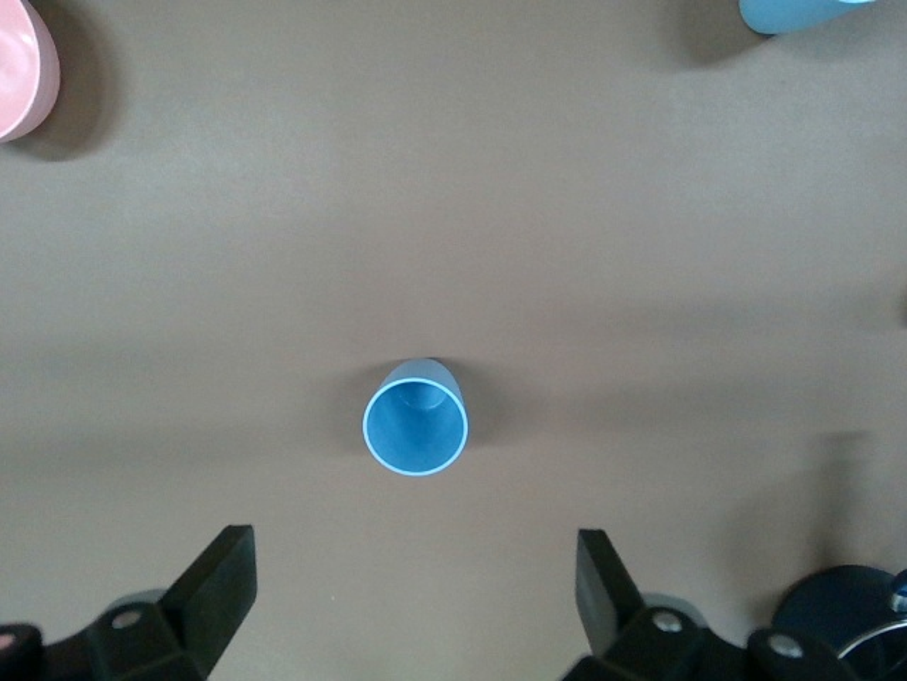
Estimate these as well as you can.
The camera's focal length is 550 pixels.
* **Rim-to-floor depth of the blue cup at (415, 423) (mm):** 104
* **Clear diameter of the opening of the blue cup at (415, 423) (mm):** 72
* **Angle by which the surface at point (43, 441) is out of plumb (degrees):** 90
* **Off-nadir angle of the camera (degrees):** 14
